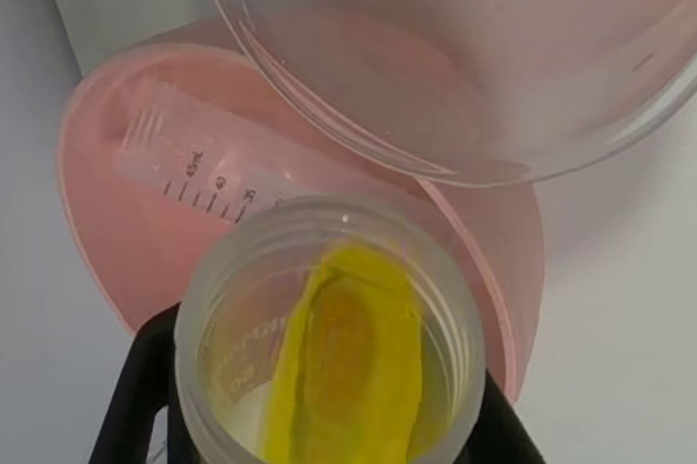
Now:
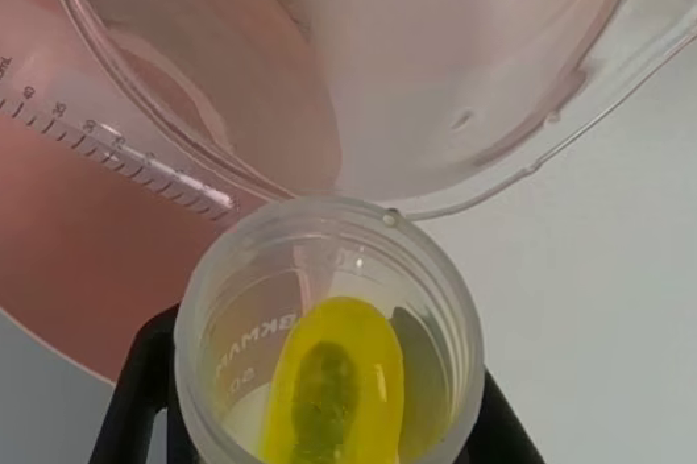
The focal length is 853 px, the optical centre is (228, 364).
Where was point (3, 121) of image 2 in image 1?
[200, 228]
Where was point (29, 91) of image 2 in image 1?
[221, 181]
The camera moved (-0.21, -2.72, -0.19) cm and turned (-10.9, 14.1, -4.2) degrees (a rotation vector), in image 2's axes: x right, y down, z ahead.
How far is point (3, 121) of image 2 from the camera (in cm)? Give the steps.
In image 1: (200, 228)
Lens distortion: small
With the camera's turn undone = (200, 228) rotated by (10.9, -14.1, 4.2) degrees = (-6, 34)
Parallax in y = 34 - 121 = -87 px
Pixels from centre = 34 - 364 = -330 px
Depth = (focal length * move down - pixels from centre * move ahead) / parallax = (853 * (-2.72) - (-330) * (-0.19)) / (-87) = (-2320.16 - 62.7) / (-87) = -2382.86 / (-87) = 27.4 cm
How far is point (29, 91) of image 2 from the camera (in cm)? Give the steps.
In image 1: (221, 181)
Lens distortion: small
With the camera's turn undone = (221, 181) rotated by (10.9, -14.1, 4.2) degrees = (20, -16)
Parallax in y = -16 - 91 = -107 px
Pixels from centre = -16 - 364 = -380 px
Depth = (focal length * move down - pixels from centre * move ahead) / parallax = (853 * (-2.72) - (-380) * (-0.19)) / (-107) = (-2320.16 - 72.2) / (-107) = -2392.36 / (-107) = 22.4 cm
